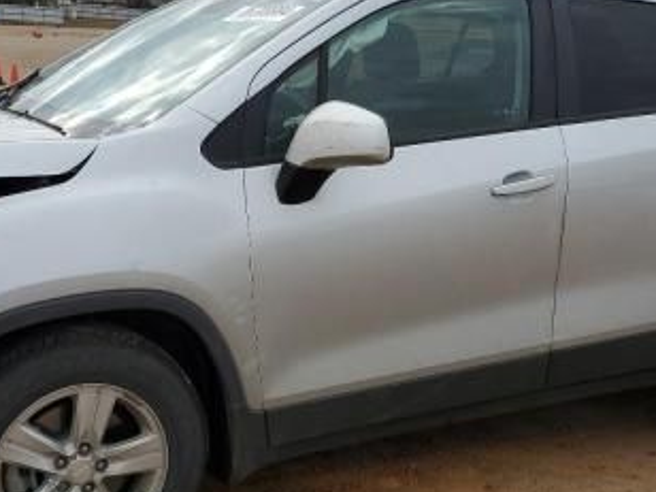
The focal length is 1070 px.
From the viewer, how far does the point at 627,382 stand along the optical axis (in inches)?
153

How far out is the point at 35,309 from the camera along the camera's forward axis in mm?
2685

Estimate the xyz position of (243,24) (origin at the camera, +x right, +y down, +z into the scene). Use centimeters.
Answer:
(-27, -72, 346)

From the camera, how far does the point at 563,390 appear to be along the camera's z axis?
3.72 m

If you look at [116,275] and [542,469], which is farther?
[542,469]

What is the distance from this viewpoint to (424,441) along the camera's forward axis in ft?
13.6

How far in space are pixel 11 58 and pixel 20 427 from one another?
25.6 metres

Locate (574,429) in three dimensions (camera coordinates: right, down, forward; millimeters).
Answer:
(1001, 747, 4411)

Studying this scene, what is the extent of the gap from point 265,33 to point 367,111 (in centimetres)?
53

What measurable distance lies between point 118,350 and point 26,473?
42 cm

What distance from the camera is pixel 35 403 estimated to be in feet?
9.05

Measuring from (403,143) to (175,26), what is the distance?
1.05m

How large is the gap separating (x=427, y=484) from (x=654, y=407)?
1413mm

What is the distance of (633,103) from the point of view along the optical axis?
3756 mm

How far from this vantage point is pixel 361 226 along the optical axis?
10.3 feet

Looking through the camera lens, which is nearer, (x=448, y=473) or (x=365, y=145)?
(x=365, y=145)

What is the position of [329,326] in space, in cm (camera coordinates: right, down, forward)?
(0, 24, 315)

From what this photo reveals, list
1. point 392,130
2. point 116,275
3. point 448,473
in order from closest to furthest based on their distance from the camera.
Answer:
point 116,275 < point 392,130 < point 448,473

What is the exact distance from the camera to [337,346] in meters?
3.19

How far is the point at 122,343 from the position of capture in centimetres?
286

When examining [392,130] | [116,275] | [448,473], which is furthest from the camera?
[448,473]

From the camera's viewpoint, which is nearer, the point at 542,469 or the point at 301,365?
the point at 301,365

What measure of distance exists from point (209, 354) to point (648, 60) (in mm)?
1949
